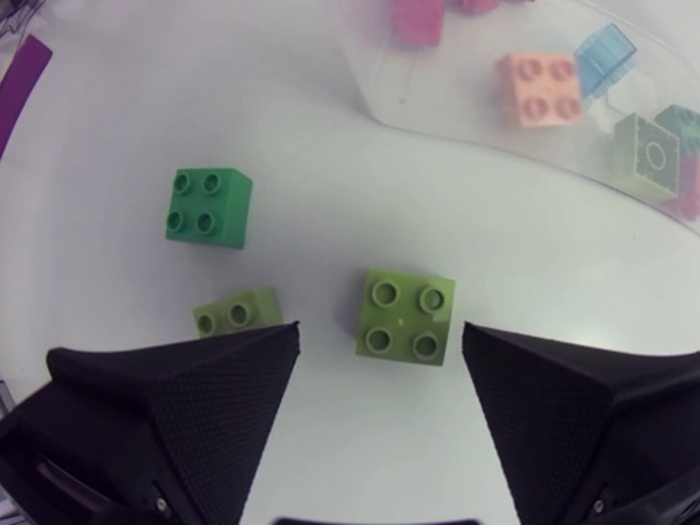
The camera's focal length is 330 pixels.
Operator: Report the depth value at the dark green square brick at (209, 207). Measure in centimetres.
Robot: 12.0 centimetres
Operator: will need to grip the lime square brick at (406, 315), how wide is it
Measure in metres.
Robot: 0.031 metres
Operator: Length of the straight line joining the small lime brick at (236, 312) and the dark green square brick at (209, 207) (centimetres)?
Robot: 4.3 centimetres
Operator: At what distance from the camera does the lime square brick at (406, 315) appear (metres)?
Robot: 0.112 metres
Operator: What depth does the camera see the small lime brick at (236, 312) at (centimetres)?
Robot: 11.6 centimetres
